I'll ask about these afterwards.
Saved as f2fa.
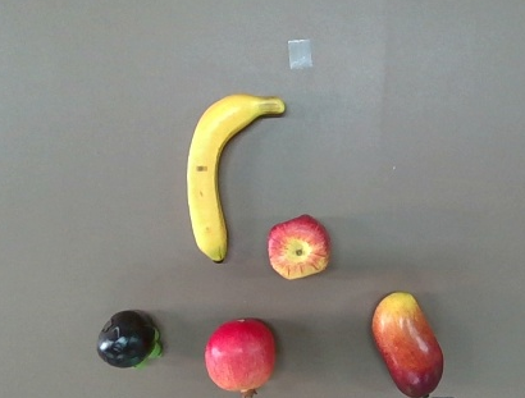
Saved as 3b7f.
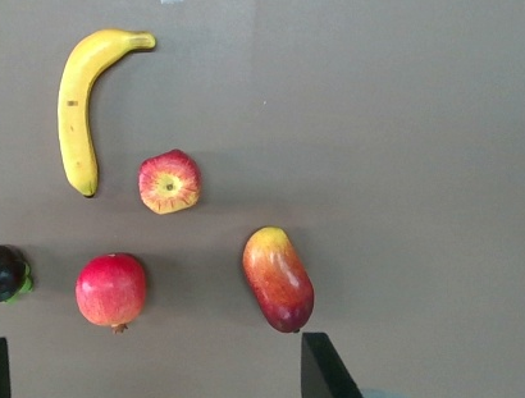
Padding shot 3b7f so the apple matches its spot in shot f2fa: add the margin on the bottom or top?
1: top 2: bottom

1: top

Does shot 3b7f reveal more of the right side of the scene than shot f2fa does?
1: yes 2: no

1: yes

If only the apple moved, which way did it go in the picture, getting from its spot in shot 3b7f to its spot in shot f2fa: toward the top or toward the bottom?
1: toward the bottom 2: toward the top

1: toward the bottom

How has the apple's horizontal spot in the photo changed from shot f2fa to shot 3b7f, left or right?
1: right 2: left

2: left

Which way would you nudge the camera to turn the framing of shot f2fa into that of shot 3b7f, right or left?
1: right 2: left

1: right

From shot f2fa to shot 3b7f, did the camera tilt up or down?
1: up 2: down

2: down

